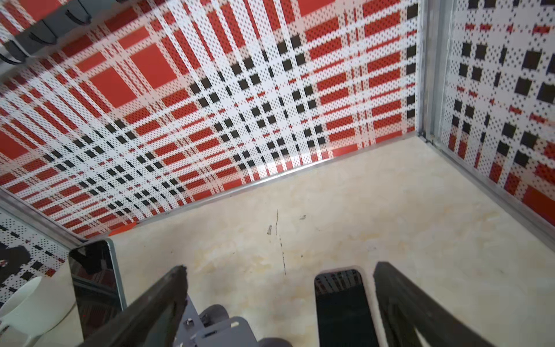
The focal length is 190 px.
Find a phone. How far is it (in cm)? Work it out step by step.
Location: (345, 324)
Endpoints: (316, 312), (369, 307)
Size in pixels = √((369 - 316)² + (312 - 307)²) = 53 px
True size ≈ 7.1 cm
Depth = focal length · true size / size in pixels = 190 · 7.1 / 53 = 25.5 cm
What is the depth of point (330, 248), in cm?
34.3
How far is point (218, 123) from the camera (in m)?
0.519
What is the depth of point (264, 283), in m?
0.340
